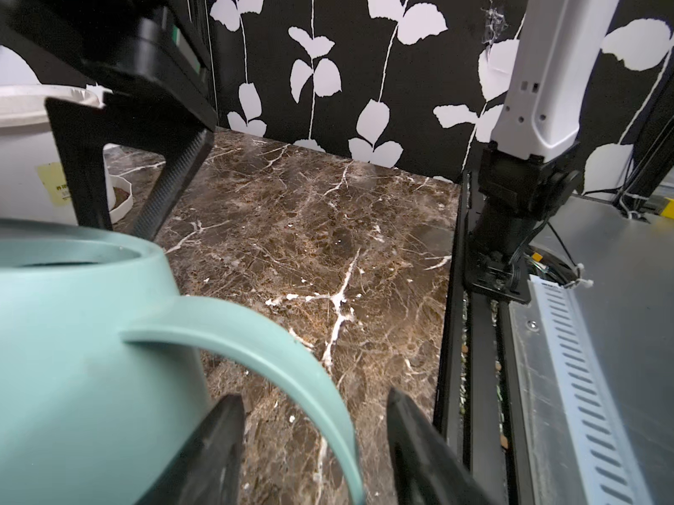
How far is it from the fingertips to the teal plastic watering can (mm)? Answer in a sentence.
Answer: The gap is 79 millimetres.
